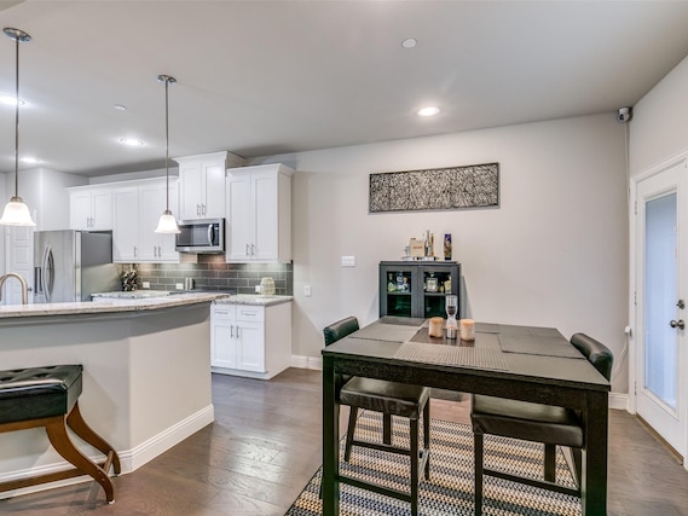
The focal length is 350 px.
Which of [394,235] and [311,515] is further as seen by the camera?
[394,235]

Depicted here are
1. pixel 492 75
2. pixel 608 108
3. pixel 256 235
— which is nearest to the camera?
pixel 492 75

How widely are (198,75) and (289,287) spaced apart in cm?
258

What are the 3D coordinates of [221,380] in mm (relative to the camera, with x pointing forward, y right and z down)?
(3919, -1389, 1382)

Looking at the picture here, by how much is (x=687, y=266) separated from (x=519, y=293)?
1.32 meters

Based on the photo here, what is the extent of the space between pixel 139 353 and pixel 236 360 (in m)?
1.82

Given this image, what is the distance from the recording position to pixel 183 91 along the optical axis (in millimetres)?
2767

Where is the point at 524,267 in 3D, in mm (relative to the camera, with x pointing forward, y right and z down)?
(3567, 1790, 95)

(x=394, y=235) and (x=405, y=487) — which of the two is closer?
(x=405, y=487)

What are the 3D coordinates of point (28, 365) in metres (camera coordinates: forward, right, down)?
(1.97, -1.84, 0.63)

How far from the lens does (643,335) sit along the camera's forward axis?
3.03 m

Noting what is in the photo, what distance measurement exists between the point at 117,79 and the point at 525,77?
3028mm

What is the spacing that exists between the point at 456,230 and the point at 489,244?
1.16 feet

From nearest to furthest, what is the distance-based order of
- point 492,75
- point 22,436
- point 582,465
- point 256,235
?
point 582,465, point 22,436, point 492,75, point 256,235

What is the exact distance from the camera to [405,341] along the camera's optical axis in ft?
6.76

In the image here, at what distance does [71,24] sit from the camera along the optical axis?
1.95m

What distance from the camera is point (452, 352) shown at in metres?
1.85

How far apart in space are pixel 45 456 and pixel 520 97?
13.7ft

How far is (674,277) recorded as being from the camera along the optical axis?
2.60m

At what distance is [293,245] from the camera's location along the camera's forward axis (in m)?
4.41

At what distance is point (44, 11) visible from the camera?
6.04 ft

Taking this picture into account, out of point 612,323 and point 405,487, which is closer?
point 405,487

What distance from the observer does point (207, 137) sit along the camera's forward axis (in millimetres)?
3816
